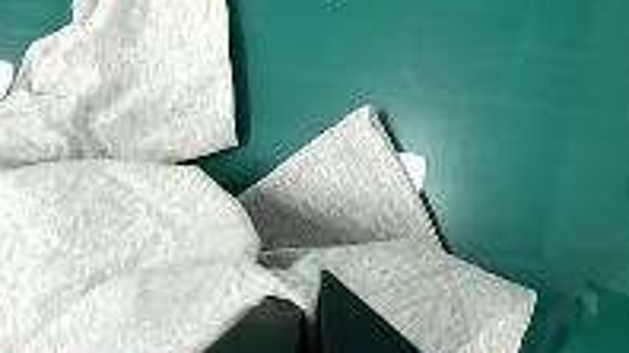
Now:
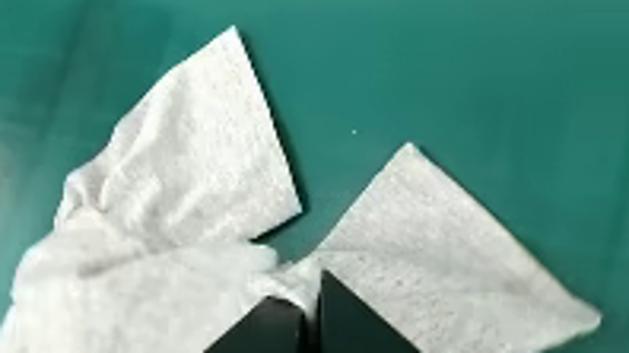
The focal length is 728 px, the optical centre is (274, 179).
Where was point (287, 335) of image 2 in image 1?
on the gripper
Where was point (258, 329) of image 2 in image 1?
on the gripper
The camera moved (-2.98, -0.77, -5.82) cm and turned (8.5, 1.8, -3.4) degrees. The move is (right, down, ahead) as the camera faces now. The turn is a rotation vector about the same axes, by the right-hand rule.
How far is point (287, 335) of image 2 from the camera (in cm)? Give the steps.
In image 1: it moves with the camera, so can't triangulate
Estimated depth ~ 13.0 cm
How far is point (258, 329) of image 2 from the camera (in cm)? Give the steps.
In image 1: it moves with the camera, so can't triangulate
Estimated depth ~ 13.2 cm
